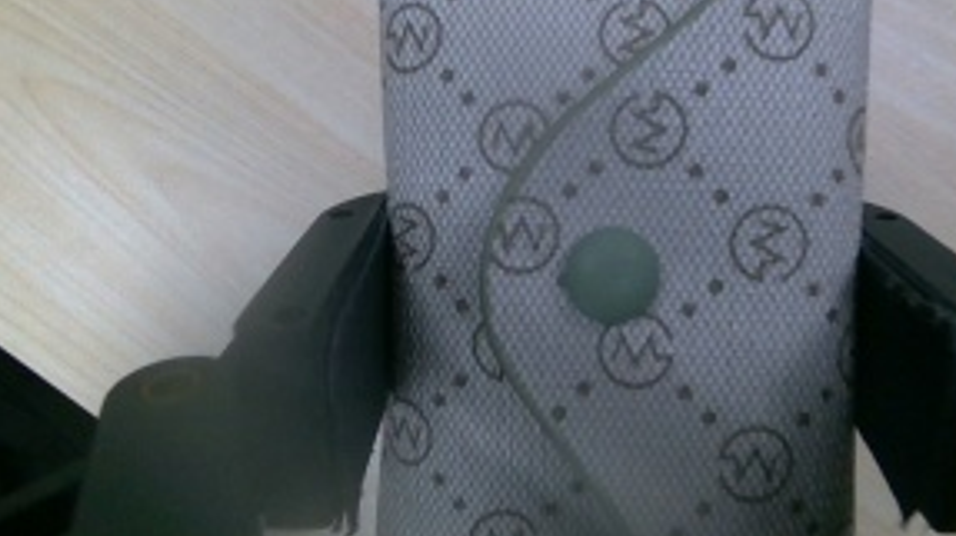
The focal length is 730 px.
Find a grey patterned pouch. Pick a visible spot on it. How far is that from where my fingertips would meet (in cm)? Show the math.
Where the fingertips would meet: pixel (595, 241), depth ≈ 11.2 cm
Grey patterned pouch: pixel (617, 301), depth ≈ 7.9 cm
Ahead = object depth - fingertip depth = 7.9 - 11.2 = -3.3 cm
Right of the fingertips ≈ 0.0 cm
Down from the fingertips ≈ 0.5 cm
Straight-line distance = sqrt(ahead^2 + right^2 + down^2) = sqrt((-3.3)^2 + 0.0^2 + 0.5^2) = 3.3 cm
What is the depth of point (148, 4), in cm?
18.1
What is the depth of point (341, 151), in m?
0.18
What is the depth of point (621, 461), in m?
0.08
